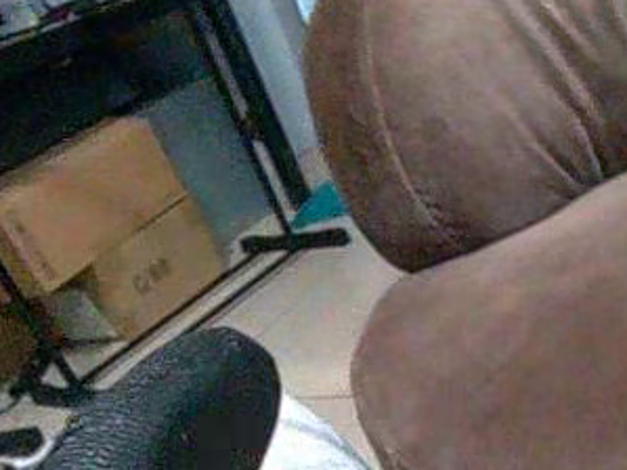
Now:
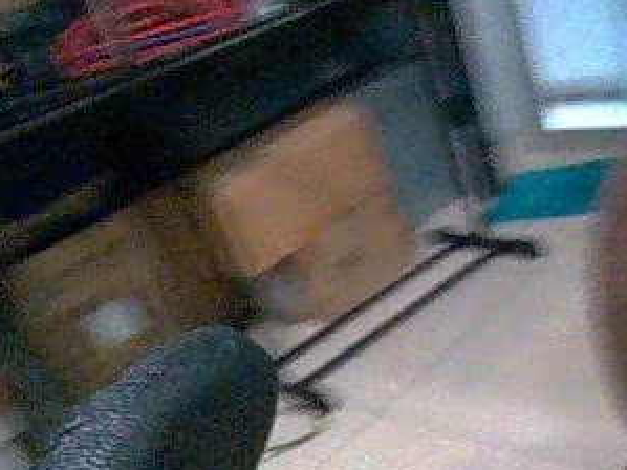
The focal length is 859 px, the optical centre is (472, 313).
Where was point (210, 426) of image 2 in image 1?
on the gripper
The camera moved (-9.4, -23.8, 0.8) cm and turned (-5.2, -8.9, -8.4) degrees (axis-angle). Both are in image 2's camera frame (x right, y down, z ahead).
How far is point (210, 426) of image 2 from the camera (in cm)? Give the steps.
Same point in image 1: it moves with the camera, so can't triangulate
Depth by eye ~ 8.0 cm
